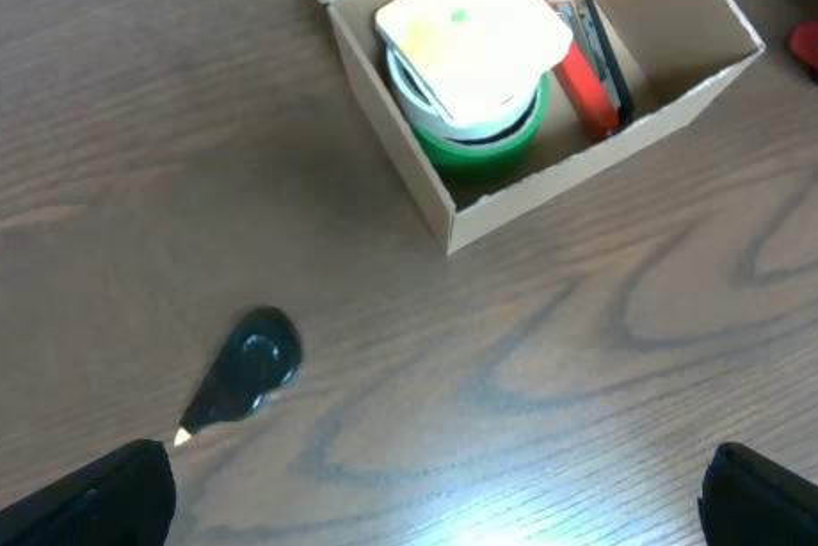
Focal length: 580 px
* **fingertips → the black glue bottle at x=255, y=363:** 11.0 in
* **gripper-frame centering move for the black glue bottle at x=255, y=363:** 4.3 in to the left; 5.3 in down
